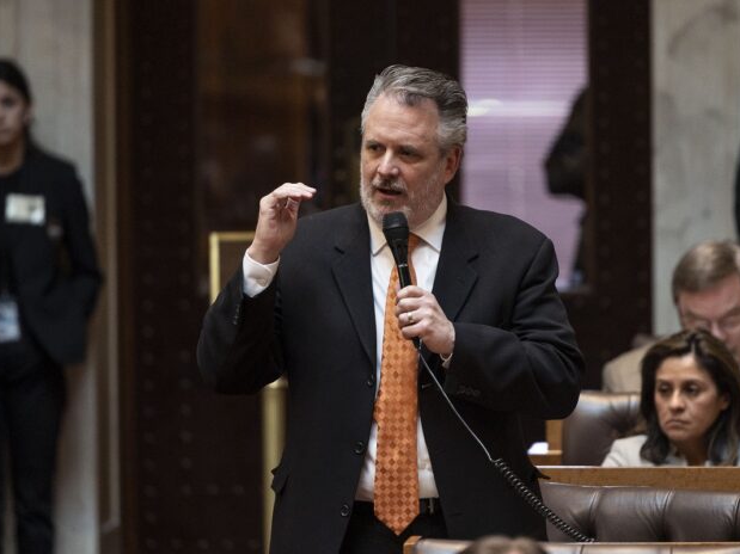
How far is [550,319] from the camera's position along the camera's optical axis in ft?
23.8

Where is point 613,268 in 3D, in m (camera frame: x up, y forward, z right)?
(0.04, 15.96, 1.17)

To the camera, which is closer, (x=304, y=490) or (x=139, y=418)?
(x=304, y=490)

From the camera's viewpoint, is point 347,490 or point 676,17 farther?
point 676,17

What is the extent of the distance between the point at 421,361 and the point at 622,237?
895 centimetres

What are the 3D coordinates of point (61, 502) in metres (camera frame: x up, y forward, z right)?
(-1.04, 15.37, -1.42)

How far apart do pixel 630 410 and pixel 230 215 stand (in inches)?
178

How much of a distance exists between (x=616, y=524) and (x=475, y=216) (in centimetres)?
129

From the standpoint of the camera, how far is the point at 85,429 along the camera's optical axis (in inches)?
603

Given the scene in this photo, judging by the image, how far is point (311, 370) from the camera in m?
7.26

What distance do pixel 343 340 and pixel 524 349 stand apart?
446 millimetres

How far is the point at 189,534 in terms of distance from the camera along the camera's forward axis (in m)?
16.1

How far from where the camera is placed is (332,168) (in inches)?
630

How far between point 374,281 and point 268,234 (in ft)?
2.00

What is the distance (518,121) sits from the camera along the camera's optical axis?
52.2 feet

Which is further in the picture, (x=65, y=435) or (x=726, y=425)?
(x=65, y=435)

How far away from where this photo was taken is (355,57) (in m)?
15.9

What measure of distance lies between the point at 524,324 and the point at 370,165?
49 cm

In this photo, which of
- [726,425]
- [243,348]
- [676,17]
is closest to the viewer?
[243,348]

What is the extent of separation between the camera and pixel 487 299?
7280 millimetres

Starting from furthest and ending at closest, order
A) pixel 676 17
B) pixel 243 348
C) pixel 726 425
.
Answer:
pixel 676 17 > pixel 726 425 > pixel 243 348

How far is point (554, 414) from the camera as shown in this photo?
7131 mm

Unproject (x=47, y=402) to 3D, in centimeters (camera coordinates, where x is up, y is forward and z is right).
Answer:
(-56, 1476, -143)
